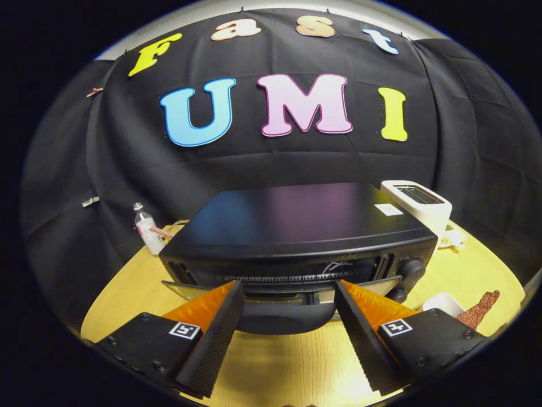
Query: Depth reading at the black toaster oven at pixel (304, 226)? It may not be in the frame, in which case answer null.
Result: 20.9cm from the camera.
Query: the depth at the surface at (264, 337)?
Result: About 21.5cm from the camera.
